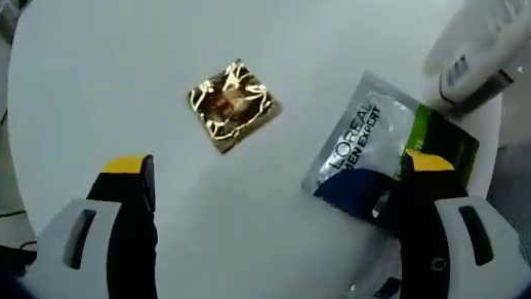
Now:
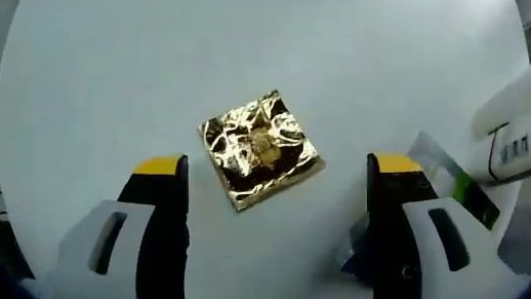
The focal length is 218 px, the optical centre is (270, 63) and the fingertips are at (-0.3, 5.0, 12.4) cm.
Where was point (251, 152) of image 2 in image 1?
[226, 106]
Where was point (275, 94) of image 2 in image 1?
[239, 62]
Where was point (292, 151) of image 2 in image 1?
[257, 101]
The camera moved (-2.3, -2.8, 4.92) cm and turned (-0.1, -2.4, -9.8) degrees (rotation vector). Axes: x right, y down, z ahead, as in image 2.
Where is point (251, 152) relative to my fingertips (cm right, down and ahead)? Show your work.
Same point in image 1: (226, 106)
Lens distortion: too large to triangulate
Depth: about 13.0 cm
Right of the camera: about -1.2 cm
Down from the camera: about 5.6 cm
Offset = (right, down, depth) - fingertips = (-1.2, 5.6, 13.0) - (-0.3, 5.0, 12.4) = (-0.9, 0.6, 0.6) cm
Would the fingertips close on that exact spot? maybe
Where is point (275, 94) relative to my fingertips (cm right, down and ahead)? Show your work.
Same point in image 1: (239, 62)
Lens distortion: small
Without the rotation = (239, 62) rotated by (0.1, 2.4, 9.8) degrees = (249, 57)
Parallax in y = 57 - 94 = -37 px
Pixels from centre = 57 - 63 = -6 px
Depth = (focal length * move down - pixels from centre * move ahead) / parallax = (218 * (-2.8) - (-6) * 4.92) / (-37) = (-610.4 - (-29.52)) / (-37) = -580.88 / (-37) = 15.7 cm
Right of the camera = (x - centre x) * depth / focal length = (275 - 270) * 15.7 / 218 = 0.4 cm
Down from the camera = (y - centre y) * depth / focal length = (94 - 63) * 15.7 / 218 = 2.2 cm
Offset = (right, down, depth) - fingertips = (0.4, 2.2, 15.7) - (-0.3, 5.0, 12.4) = (0.7, -2.8, 3.3) cm
Would the fingertips close on that exact spot? no
